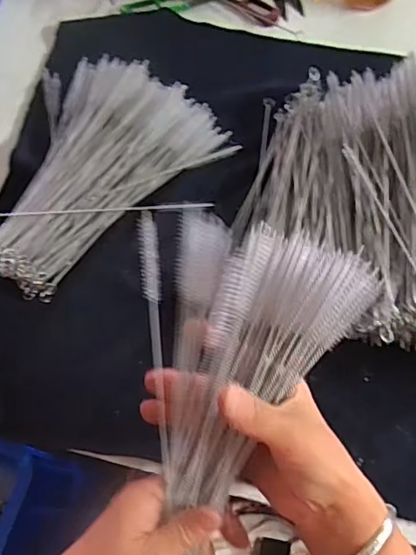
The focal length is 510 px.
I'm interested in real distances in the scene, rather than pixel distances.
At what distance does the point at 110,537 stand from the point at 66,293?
8.98 inches

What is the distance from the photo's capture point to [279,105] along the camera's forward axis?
0.539 meters

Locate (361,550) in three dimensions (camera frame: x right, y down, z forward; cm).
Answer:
(8.9, 15.8, 29.0)

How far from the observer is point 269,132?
0.526m

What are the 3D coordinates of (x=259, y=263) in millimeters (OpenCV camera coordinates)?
(31, -8, 311)

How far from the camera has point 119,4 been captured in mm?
598

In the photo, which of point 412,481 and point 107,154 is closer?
point 412,481

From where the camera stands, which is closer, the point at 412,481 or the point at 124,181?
the point at 412,481

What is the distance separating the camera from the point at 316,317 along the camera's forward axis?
0.309m

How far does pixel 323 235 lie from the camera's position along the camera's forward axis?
433mm

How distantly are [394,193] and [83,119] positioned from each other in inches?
11.71

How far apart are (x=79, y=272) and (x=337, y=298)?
253 millimetres

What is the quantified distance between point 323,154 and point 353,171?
0.046 metres

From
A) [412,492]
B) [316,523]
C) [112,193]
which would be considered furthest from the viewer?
[112,193]

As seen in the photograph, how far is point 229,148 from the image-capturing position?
49.8cm

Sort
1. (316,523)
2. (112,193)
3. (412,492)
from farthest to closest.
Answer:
(112,193) > (412,492) > (316,523)

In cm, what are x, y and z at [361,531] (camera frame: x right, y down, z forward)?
(8.9, 14.8, 29.3)

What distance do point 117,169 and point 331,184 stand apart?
195mm

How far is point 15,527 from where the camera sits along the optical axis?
0.569 m

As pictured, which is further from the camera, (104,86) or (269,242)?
(104,86)

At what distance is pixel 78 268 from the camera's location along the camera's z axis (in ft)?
1.541

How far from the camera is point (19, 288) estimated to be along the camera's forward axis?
1.496ft

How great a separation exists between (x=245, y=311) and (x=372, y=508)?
5.50 inches
